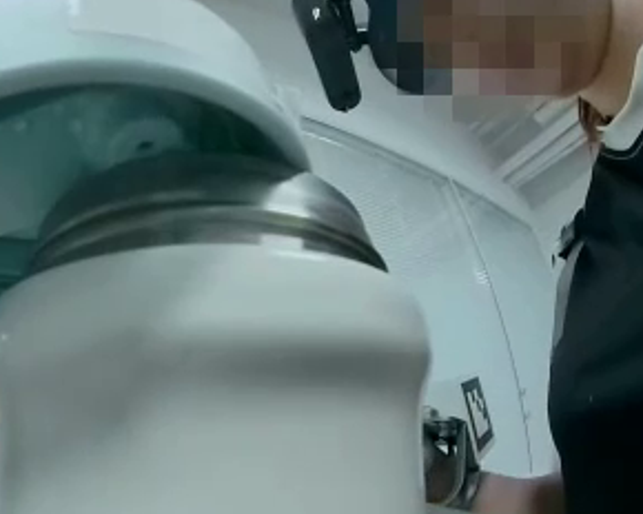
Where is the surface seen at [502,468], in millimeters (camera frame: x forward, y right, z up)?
(1200, 790, -779)

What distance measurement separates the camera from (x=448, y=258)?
5.280ft

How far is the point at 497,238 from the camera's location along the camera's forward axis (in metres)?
2.07

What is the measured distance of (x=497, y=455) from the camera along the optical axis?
1216mm

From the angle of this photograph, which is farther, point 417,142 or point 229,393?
point 417,142

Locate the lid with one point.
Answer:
[65, 116]

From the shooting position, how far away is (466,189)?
7.009 feet

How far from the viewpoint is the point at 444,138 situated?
7.808 feet

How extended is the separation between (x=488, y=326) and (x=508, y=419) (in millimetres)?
415

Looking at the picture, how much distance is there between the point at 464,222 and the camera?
1.90 metres

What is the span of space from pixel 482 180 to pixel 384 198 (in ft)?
4.09

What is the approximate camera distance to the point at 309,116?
4.931 ft

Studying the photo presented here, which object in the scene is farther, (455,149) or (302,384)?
(455,149)

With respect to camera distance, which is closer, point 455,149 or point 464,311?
point 464,311

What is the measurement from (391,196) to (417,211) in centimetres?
16.3

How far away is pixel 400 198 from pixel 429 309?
1.739 feet

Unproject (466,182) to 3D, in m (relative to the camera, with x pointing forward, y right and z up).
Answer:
(2.184, 0.894, 0.468)

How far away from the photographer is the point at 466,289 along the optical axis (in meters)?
1.58
